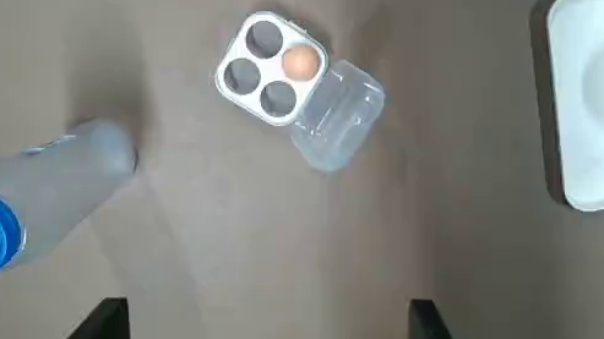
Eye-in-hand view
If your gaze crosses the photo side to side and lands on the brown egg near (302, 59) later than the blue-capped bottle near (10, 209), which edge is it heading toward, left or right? right
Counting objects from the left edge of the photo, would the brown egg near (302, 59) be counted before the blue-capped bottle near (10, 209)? no
